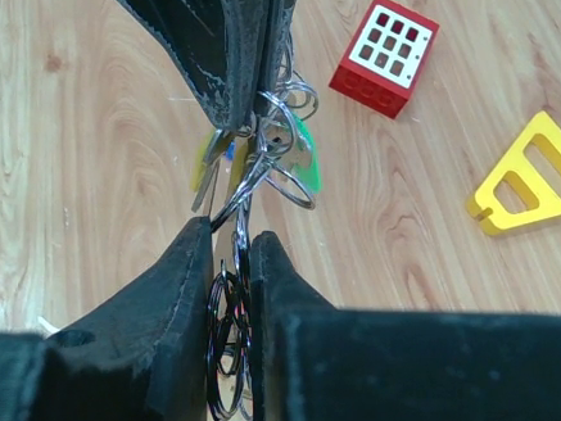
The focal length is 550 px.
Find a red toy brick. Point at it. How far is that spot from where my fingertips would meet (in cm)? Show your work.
Where the fingertips would meet: at (234, 237), depth: about 14.9 cm
Red toy brick: at (380, 64), depth: about 45.7 cm
Forward = object depth - fingertip depth = 45.7 - 14.9 = 30.8 cm
Right of the fingertips: about 10.9 cm
Down from the fingertips: about -10.5 cm
Total distance = sqrt(forward^2 + right^2 + down^2) = sqrt(30.8^2 + 10.9^2 + (-10.5)^2) = 34.3 cm
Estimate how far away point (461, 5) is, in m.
0.56
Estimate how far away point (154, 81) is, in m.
0.45
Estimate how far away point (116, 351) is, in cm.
6.8
